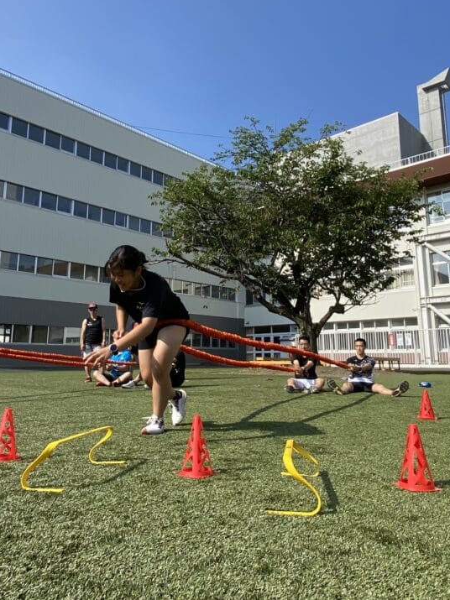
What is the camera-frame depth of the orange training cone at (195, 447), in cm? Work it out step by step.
Opposite edges: (199, 415), (183, 477)
True size across the view ≈ 36.8 cm
Size in pixels = √((199 − 183)² + (477 − 415)²) = 64 px
Focal length ≈ 480 px
Distance = focal length × true size ÷ size in pixels = 480 × 36.8 ÷ 64 = 276.0 cm
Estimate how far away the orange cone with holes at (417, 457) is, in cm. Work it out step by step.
Opposite edges: (409, 423), (433, 492)
True size across the view ≈ 38.1 cm
Size in pixels = √((433 − 409)² + (492 − 423)²) = 73 px
Distance = focal length × true size ÷ size in pixels = 480 × 38.1 ÷ 73 = 250.5 cm
